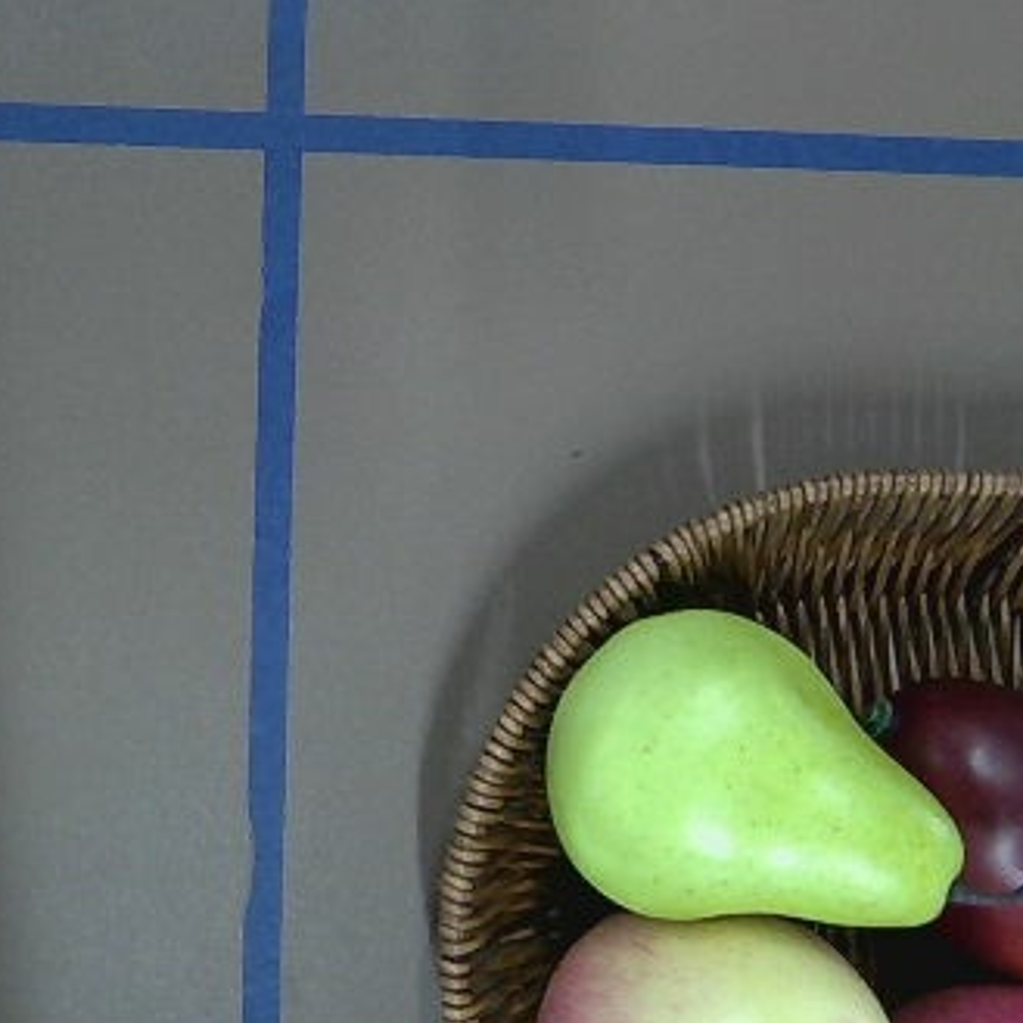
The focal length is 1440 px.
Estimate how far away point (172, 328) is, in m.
0.374
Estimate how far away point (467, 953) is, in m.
0.342
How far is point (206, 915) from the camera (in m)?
0.378
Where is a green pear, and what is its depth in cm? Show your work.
Pixel: (716, 782)
Edge pixels: (547, 759), (905, 772)
Size in the image = √((905 − 547)² + (772 − 759)²) = 358 px
True size ≈ 7.7 cm
Depth = focal length × true size / size in the image = 1440 × 7.7 / 358 = 31.0 cm
